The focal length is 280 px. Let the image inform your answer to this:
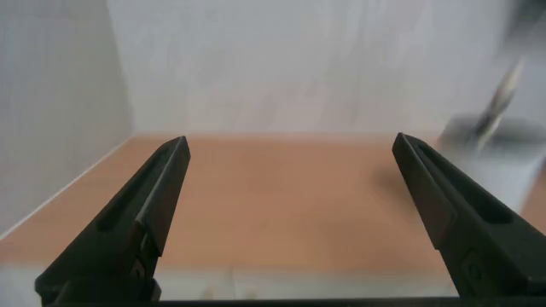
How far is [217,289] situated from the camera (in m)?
0.507

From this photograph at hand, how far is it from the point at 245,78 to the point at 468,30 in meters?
0.702

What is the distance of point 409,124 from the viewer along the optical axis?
98.3 centimetres

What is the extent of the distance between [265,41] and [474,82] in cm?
70.3

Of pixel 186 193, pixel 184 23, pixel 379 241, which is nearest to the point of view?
pixel 379 241

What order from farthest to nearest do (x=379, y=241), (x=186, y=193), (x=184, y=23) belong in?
(x=184, y=23)
(x=186, y=193)
(x=379, y=241)

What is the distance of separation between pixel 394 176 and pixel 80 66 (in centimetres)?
87.8

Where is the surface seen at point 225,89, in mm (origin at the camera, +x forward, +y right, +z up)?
(929, -153, 225)

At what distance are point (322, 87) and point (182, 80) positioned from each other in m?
0.461

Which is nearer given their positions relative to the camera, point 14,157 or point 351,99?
point 14,157

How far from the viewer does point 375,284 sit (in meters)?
0.497

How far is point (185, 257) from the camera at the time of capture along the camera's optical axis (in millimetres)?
481

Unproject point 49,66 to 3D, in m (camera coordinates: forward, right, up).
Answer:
(0.643, -0.517, 0.211)

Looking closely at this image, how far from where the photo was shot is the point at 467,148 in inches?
17.79

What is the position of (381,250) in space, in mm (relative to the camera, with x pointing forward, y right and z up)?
(491, 195, -165)

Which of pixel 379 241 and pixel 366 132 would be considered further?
pixel 366 132

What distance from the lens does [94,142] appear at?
79.6 centimetres

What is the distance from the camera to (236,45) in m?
0.863

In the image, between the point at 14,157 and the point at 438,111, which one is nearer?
the point at 14,157

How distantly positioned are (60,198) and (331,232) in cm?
62.4

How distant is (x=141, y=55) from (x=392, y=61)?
801mm

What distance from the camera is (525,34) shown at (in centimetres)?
85.0

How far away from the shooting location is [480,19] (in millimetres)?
825
